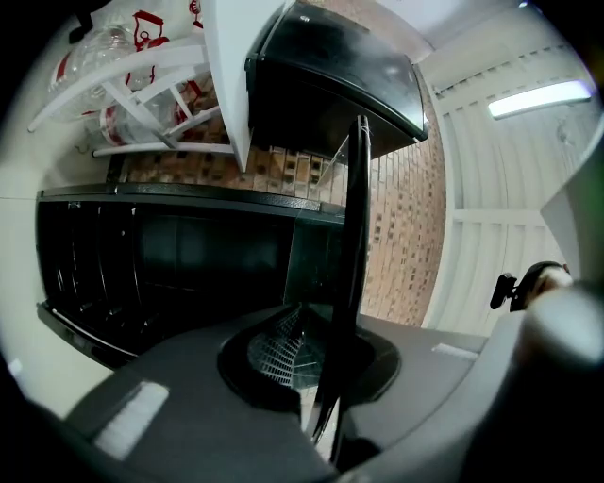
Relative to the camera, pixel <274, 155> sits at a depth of 542mm.
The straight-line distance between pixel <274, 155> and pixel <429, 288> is 1634mm.
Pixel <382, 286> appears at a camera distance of 814mm.
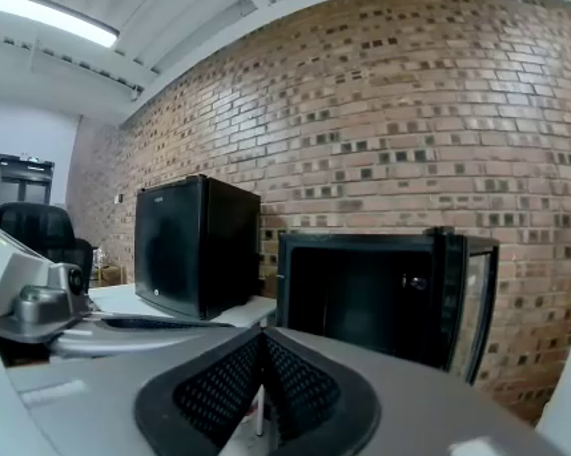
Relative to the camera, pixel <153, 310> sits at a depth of 603mm.
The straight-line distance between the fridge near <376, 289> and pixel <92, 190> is 4069mm.
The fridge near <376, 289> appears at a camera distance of 651mm.
